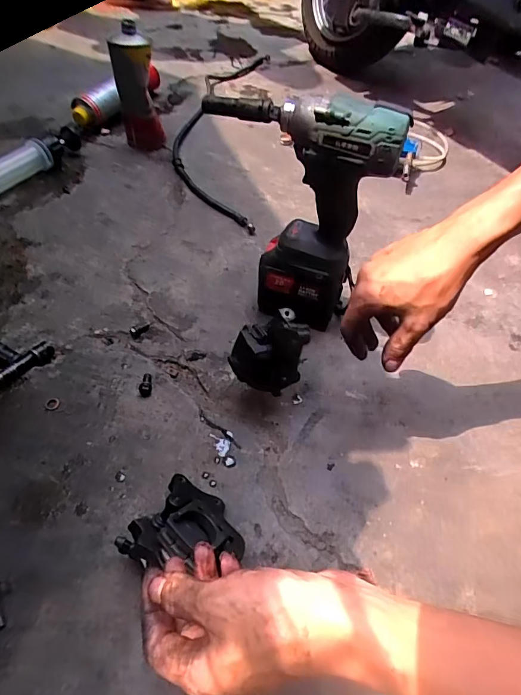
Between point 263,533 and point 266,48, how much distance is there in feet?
4.155

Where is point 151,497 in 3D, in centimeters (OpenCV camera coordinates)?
(-11.4, 15.7, 44.4)

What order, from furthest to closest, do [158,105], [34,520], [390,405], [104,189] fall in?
[158,105], [104,189], [390,405], [34,520]

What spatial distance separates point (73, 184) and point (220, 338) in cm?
45.1

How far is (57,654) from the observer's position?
357mm

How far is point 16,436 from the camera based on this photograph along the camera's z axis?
1.538 feet

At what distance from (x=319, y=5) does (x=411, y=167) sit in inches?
25.75

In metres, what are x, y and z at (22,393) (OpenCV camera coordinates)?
(-0.281, 0.055, 0.502)

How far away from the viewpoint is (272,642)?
22.1cm

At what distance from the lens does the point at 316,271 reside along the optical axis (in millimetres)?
534

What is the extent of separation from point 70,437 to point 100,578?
0.508 feet

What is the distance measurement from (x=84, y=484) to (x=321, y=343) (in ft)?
1.126

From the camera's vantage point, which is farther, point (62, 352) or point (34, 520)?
point (62, 352)

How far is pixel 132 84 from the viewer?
78.6 cm

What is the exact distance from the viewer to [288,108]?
0.432m

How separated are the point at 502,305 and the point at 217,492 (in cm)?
52.3

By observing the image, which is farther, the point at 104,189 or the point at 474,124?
the point at 474,124

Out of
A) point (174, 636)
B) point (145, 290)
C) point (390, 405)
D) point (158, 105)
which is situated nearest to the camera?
point (174, 636)

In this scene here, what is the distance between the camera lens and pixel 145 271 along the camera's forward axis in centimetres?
65.5

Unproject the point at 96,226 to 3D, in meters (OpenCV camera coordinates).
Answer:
(-0.275, -0.204, 0.715)

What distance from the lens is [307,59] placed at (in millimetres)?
1196

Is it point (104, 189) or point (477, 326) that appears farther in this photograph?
point (104, 189)

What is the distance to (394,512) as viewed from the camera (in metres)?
0.453
